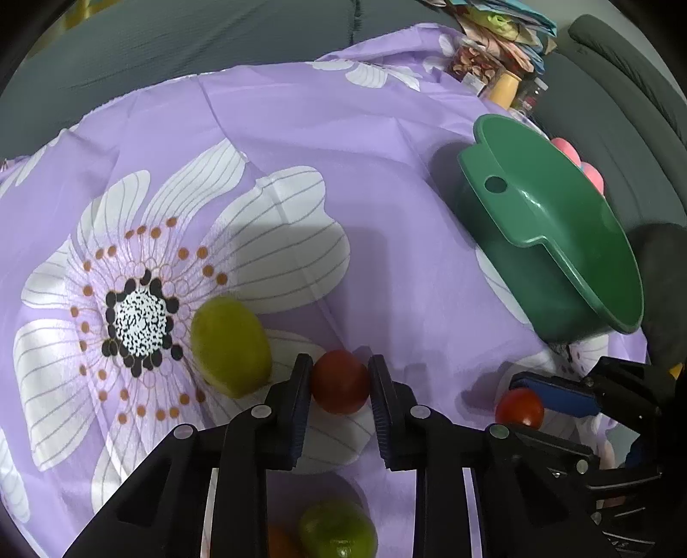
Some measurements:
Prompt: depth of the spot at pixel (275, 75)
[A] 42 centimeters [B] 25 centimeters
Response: B

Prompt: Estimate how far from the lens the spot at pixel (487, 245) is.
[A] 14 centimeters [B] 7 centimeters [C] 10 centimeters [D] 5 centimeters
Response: A

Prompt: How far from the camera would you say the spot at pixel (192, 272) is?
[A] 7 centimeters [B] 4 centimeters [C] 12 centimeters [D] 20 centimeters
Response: C

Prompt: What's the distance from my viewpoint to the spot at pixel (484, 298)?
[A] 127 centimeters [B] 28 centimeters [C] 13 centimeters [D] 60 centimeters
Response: C

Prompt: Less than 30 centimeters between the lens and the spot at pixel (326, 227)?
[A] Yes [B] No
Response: A

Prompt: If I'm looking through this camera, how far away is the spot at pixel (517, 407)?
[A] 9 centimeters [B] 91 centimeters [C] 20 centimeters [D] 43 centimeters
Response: A

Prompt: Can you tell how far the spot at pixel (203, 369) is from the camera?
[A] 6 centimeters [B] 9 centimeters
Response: B

